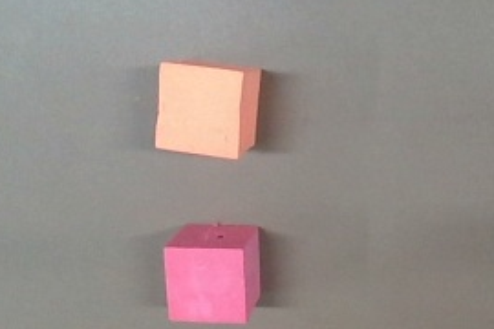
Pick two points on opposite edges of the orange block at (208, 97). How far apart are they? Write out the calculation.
Actual size ≈ 6.1 cm
Edges: (203, 154), (211, 65)
Apparent size = √((211 − 203)² + (154 − 65)²) = 89 px
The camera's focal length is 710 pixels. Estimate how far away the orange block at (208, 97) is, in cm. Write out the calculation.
Depth = focal length × actual size ÷ apparent size = 710 × 6.1 ÷ 89 = 48.7 cm
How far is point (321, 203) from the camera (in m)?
0.561
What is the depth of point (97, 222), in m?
0.580
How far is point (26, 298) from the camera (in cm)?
60.3
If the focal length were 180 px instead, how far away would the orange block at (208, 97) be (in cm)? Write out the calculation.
Depth = focal length × actual size ÷ apparent size = 180 × 6.1 ÷ 89 = 12.3 cm
